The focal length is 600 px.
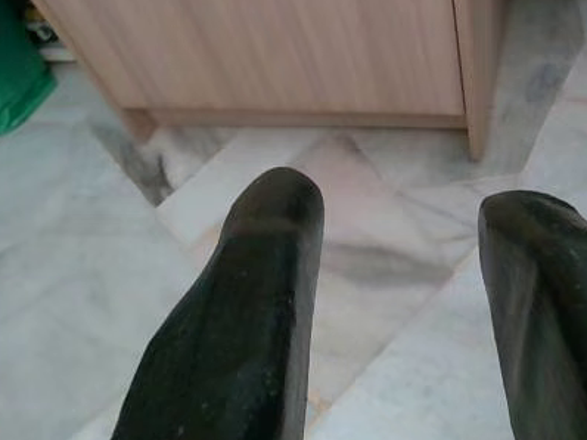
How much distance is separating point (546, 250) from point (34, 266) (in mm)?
971

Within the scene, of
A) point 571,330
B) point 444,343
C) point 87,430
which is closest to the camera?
point 571,330

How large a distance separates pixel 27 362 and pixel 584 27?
0.950 meters

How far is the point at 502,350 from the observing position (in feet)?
0.299

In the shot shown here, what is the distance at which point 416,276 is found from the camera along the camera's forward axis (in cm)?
73.8

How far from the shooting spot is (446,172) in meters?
0.813

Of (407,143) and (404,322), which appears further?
(407,143)

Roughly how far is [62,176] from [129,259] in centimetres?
25.3

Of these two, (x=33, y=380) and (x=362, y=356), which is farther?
(x=33, y=380)

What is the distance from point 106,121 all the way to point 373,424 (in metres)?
0.731

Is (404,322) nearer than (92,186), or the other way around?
(404,322)

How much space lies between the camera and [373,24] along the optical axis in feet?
2.202

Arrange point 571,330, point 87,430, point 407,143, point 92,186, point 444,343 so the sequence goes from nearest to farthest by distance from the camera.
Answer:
point 571,330, point 444,343, point 87,430, point 407,143, point 92,186

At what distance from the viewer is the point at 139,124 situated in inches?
39.46

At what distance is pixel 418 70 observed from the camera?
0.705 meters

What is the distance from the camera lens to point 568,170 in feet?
2.485

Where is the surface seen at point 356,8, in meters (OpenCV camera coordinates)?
(0.070, -0.238, 0.659)

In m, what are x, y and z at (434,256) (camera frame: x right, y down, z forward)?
(0.177, 0.046, 0.746)

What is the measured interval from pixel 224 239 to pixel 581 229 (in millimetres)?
46

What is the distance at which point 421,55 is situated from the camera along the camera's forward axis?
0.686 meters

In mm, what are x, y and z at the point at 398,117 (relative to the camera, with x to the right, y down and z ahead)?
(142, -138, 796)

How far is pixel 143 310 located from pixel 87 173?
1.025 ft

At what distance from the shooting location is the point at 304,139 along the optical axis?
3.035ft
